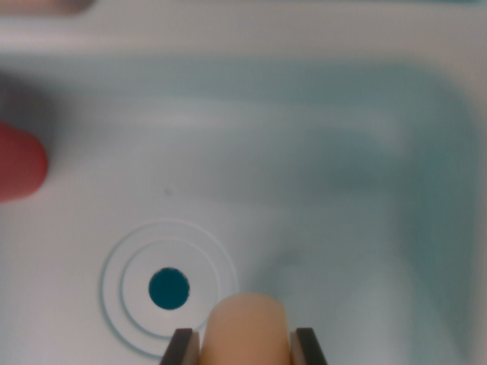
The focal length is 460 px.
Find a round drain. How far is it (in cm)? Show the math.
Pixel: (168, 271)
Endpoints: (119, 334), (206, 233)
Span in the image = sqrt((206 - 119)**2 + (334 - 233)**2) = 133 px
Physical span ~ 5.8 cm
Depth = focal length * physical span / span in the image = 460 * 5.8 / 133 = 20.1 cm
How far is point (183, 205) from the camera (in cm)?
20.0
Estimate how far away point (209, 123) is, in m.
0.198
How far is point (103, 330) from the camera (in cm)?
20.3
